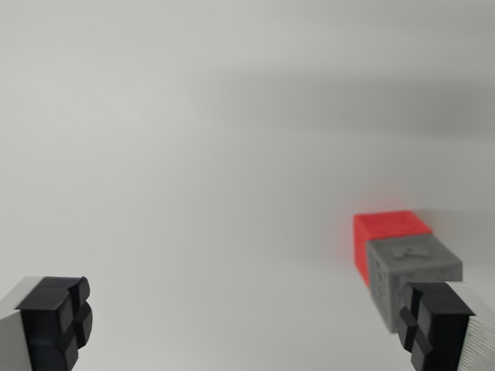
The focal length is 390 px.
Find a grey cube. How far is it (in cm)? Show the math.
Position in the image: (418, 258)
Edge pixels: (371, 294), (440, 241)
Size in pixels = √((440 - 371)² + (294 - 241)²) = 87 px
Real size ≈ 7.0 cm
Depth = focal length · real size / size in pixels = 390 · 7.0 / 87 = 31.4 cm
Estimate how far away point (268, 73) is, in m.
0.346
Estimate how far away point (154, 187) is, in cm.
37.5
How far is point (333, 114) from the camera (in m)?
0.355
